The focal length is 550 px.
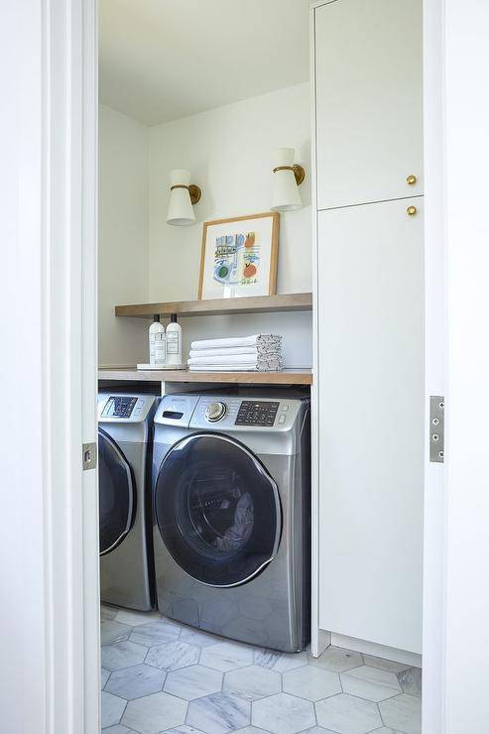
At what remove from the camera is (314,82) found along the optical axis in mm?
1982

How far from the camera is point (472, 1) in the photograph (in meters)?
0.70

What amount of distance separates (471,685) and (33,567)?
27.5 inches

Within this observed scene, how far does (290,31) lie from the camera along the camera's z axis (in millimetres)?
2148

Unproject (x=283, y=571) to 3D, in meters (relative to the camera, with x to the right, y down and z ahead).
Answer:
(0.14, 0.72, 1.94)

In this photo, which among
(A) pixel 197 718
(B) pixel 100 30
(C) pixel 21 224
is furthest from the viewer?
(B) pixel 100 30

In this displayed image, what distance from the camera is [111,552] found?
2.33 meters

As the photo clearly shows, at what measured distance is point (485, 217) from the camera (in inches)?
27.5

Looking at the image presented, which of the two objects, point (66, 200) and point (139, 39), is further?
point (139, 39)

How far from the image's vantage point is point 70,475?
3.14 ft

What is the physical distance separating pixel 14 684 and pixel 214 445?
114 cm

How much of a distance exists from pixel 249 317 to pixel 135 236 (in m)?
0.84

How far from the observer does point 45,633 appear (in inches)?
36.7

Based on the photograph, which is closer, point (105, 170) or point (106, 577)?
point (106, 577)

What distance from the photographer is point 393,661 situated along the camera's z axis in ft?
6.44

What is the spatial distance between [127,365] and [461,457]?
2.37m

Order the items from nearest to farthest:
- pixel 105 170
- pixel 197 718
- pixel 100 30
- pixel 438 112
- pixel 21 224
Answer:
pixel 438 112, pixel 21 224, pixel 197 718, pixel 100 30, pixel 105 170

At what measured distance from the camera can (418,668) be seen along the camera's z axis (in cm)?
192

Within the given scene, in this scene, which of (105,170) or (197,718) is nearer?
(197,718)

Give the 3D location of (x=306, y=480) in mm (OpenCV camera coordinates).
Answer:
(232, 421, 2037)

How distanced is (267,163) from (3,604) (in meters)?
2.27

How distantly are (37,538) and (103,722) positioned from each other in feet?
3.47

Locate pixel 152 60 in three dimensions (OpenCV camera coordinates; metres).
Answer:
(-0.40, -1.32, 2.37)
